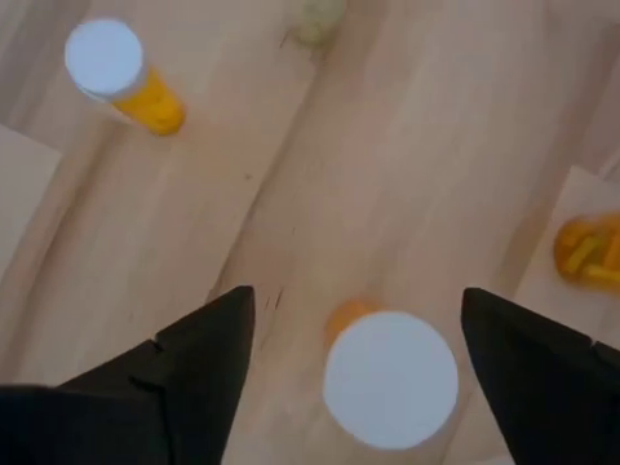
Horizontal and vertical move so the jaws point at the white cap seen at column 390, row 382?
(A) right 0.01 meters, down 0.04 meters (B) right 0.01 meters, up 0.04 meters
(A)
What is the remaining forward travel for the fingers to reach the white cap seen at column 390, row 382?
0.02 meters.
